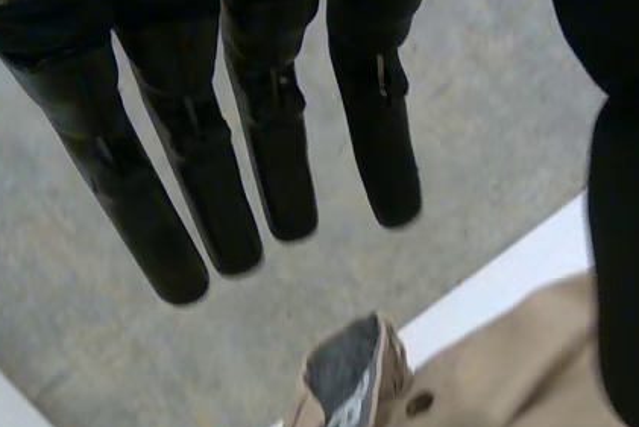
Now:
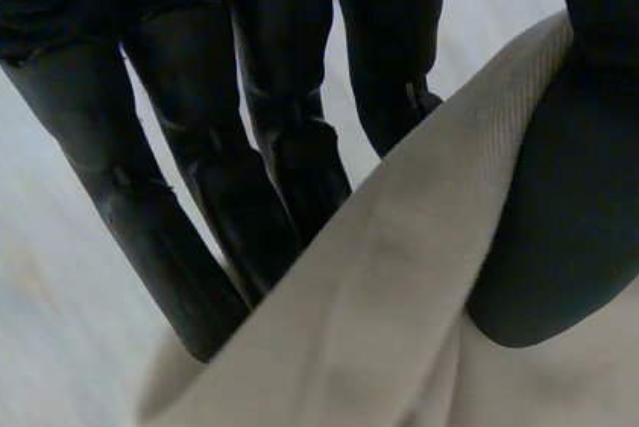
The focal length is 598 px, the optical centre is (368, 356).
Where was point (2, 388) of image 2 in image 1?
out of view
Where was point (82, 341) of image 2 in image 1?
out of view
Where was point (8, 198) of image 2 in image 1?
out of view
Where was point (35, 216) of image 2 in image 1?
out of view
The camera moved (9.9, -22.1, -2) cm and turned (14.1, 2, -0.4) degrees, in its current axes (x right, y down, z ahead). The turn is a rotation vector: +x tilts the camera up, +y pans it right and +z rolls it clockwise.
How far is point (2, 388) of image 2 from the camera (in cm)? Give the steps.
In image 1: out of view, so can't triangulate
Depth ≈ 48.6 cm
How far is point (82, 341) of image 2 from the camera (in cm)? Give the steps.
In image 1: out of view, so can't triangulate
Depth ≈ 49.5 cm
